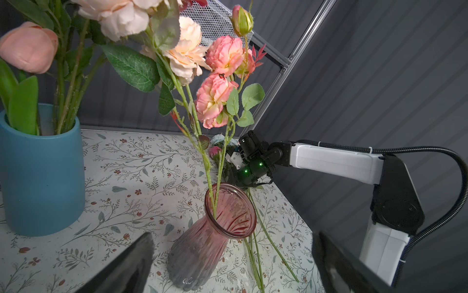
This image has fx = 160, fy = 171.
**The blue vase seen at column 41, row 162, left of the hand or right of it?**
Left

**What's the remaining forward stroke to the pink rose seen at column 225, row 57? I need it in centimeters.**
18.8 cm

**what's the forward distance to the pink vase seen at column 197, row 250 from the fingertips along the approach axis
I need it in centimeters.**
12.4 cm

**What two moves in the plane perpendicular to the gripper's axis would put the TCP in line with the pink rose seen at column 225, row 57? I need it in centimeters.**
0.9 cm to the left and 8.9 cm up

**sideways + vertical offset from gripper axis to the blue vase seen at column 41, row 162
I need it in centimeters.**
25.3 cm to the left and 2.6 cm down

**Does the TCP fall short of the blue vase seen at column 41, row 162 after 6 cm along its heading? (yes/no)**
Yes

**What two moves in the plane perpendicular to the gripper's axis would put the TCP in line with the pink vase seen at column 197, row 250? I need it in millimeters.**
64 mm to the left and 199 mm down

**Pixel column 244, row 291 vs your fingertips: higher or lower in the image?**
Lower

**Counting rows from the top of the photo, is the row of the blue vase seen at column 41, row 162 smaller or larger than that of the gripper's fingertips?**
Smaller

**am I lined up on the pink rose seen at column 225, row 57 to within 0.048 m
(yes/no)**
No

